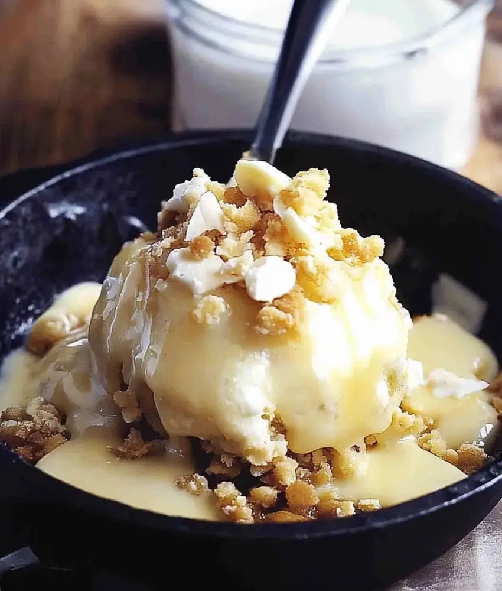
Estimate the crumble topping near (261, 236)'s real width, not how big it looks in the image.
Roughly 0.049 m.
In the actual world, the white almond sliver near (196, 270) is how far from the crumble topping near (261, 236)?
Looks like 0.019 m.
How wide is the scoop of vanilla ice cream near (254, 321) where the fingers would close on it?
About 0.071 m across.
